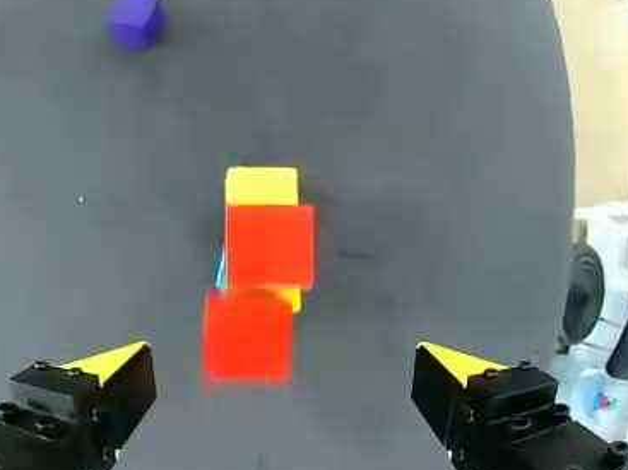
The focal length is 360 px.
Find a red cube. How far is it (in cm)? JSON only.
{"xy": [269, 238], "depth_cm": 12.3}
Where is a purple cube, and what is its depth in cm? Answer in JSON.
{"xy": [136, 19], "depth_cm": 20.3}
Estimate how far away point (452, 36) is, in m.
0.288
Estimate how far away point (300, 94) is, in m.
0.252
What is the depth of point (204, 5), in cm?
24.3
